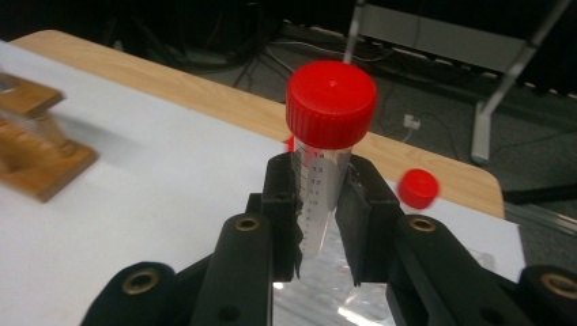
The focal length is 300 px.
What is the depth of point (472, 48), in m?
1.352
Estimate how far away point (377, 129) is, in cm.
137.3
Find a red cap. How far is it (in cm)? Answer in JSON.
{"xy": [331, 90], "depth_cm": 5.5}
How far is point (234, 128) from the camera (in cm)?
37.2
